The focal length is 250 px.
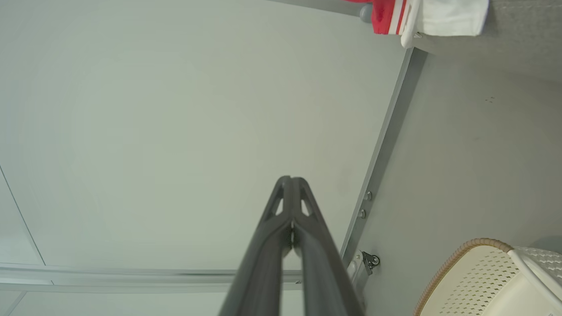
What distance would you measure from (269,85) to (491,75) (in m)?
0.490

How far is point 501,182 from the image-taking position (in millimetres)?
439

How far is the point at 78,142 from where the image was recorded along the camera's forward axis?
27.09 inches

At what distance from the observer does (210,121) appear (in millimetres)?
702

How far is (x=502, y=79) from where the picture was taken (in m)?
0.453

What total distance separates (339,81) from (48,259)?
1.191m

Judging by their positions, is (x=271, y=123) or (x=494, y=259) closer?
(x=494, y=259)

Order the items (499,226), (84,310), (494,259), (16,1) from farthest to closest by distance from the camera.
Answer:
(84,310) > (16,1) > (499,226) > (494,259)

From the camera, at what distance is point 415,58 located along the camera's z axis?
2.237 feet

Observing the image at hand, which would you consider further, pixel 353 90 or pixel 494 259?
pixel 353 90

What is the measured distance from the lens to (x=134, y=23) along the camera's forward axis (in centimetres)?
58.0

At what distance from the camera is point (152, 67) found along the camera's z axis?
2.061 feet

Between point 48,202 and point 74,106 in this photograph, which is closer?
point 74,106

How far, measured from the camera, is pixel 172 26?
591mm

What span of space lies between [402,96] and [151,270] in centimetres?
105.7

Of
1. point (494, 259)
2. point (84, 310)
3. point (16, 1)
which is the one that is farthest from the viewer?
point (84, 310)

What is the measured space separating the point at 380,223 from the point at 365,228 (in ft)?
0.355

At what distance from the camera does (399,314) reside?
0.701 meters

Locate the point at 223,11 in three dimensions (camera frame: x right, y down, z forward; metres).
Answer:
(-0.137, -0.348, 0.586)

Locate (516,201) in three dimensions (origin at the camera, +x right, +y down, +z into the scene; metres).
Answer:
(0.412, 0.076, 0.409)

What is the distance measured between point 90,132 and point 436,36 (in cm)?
81.6

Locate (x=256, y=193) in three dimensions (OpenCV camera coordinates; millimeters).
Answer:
(-79, 118, 818)

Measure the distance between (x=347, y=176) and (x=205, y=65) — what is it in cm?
54.0
